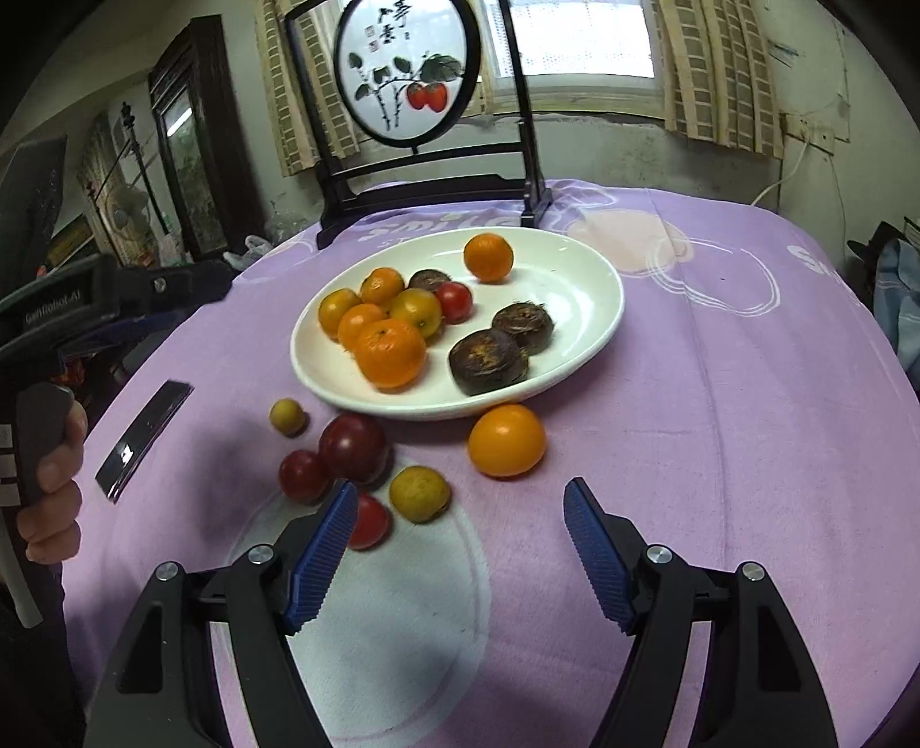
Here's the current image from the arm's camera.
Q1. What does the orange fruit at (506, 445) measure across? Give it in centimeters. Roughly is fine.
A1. 4 cm

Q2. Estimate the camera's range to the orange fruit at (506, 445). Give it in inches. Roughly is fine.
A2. 6 in

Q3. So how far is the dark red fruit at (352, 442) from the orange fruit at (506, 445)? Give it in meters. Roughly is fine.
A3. 0.08 m

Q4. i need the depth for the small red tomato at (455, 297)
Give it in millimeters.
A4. 258 mm

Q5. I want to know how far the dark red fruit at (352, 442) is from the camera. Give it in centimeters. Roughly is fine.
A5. 17 cm

